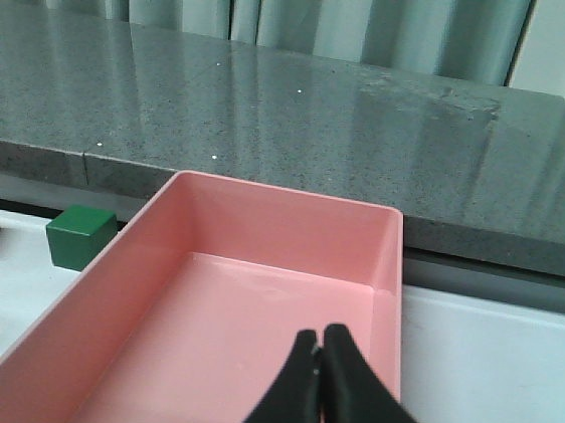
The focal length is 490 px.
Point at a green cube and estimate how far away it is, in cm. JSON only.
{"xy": [81, 231], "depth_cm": 50.0}
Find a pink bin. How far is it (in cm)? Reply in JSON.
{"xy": [144, 367], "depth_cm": 42.0}
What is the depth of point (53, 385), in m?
0.34
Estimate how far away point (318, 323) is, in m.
0.49
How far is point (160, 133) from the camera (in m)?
0.61
